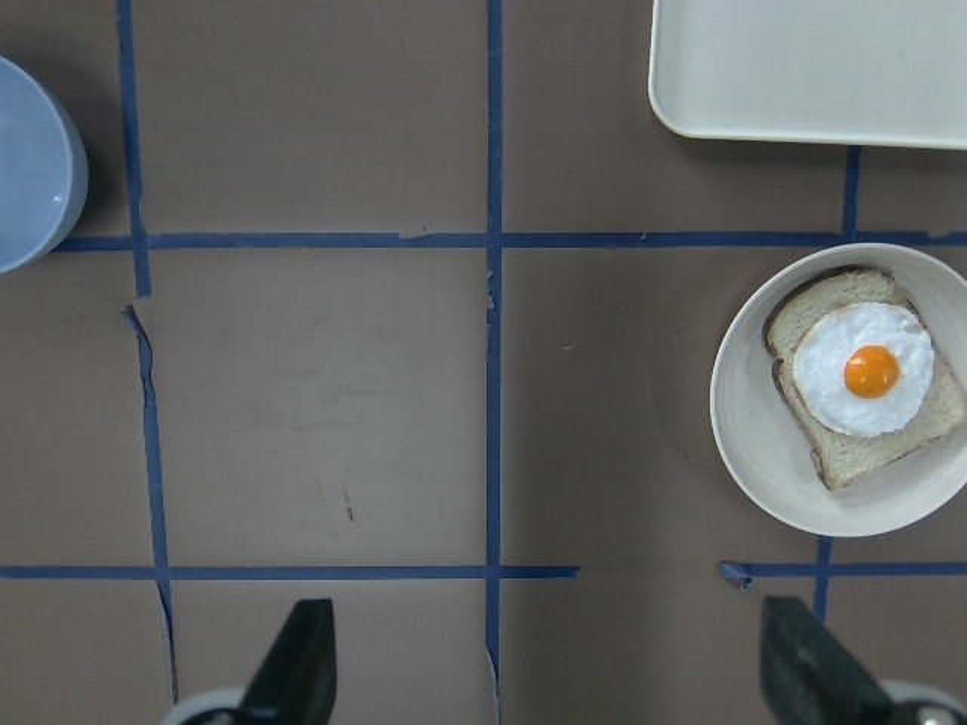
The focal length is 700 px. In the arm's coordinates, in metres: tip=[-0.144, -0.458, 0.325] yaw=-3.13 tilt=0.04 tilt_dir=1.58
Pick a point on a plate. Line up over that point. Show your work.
Plate: at (763, 449)
Spot straight below the gripper: (505, 378)
Gap right in the image ≈ 0.181 m
Gap up in the image ≈ -0.051 m
Image right, in the arm's axes = (cos(yaw), sin(yaw)) = (cos(-3.13), sin(-3.13)) = (-1.000, -0.012)
Image up, in the arm's axes = (-sin(yaw), cos(yaw)) = (0.012, -1.000)
Move = gap right × image right + gap up × image up = 0.181 × (-1.000, -0.012) + (-0.051) × (0.012, -1.000) = (-0.182, 0.049) m
New position = tip + move = (-0.144, -0.458) + (-0.182, 0.049) = (-0.326, -0.409) m
Length of the move = √((-0.182)² + 0.049²) = 0.188 m
Lined up before the move (within 0.02 m)? 0.188 ≥ 0.02, so no
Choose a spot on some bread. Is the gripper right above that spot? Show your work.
Bread: at (843, 456)
Spot straight below the gripper: (505, 378)
Gap right in the image ≈ 0.232 m
Gap up in the image ≈ -0.054 m
Image right, in the arm's axes = (cos(yaw), sin(yaw)) = (cos(-3.13), sin(-3.13)) = (-1.000, -0.012)
Image up, in the arm's axes = (-sin(yaw), cos(yaw)) = (0.012, -1.000)
Move = gap right × image right + gap up × image up = 0.232 × (-1.000, -0.012) + (-0.054) × (0.012, -1.000) = (-0.233, 0.051) m
New position = tip + move = (-0.144, -0.458) + (-0.233, 0.051) = (-0.377, -0.407) m
Length of the move = √((-0.233)² + 0.051²) = 0.239 m
Lined up (within 0.02 m)? 0.239 ≥ 0.02, so no
